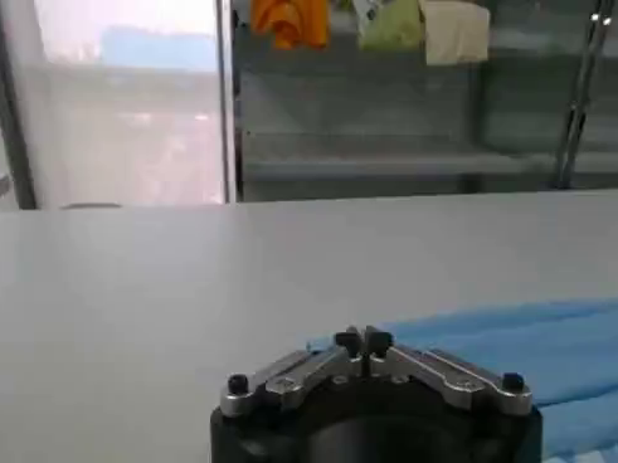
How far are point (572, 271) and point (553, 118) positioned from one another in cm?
128.7

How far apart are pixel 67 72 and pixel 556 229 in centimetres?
154.4

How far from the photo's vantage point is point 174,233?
0.457m

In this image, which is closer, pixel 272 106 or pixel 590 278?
pixel 590 278

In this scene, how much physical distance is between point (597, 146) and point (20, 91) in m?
2.146

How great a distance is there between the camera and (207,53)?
1.455 metres

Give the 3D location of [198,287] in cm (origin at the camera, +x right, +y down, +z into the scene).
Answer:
(-9.0, 4.6, 34.6)

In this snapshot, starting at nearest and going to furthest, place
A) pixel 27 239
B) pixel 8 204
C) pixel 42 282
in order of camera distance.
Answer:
pixel 42 282
pixel 27 239
pixel 8 204

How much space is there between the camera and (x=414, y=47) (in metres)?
1.065

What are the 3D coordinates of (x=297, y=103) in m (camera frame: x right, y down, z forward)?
(-0.035, -0.429, 1.408)

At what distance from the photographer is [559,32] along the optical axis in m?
1.232

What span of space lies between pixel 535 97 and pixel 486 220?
45.28 inches

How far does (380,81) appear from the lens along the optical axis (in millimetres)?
1444

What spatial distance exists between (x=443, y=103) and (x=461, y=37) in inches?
17.81

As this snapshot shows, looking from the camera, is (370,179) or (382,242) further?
(370,179)

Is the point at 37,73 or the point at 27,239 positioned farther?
the point at 37,73

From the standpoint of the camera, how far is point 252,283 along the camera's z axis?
355mm

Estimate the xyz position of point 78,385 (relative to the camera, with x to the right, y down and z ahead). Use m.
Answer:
(-0.129, 0.087, 0.240)

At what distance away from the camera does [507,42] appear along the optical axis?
3.726ft

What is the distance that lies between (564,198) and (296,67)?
3.211ft

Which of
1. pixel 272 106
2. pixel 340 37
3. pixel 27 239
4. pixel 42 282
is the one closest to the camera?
pixel 42 282

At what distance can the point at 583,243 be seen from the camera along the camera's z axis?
462mm

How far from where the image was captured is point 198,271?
0.375 metres
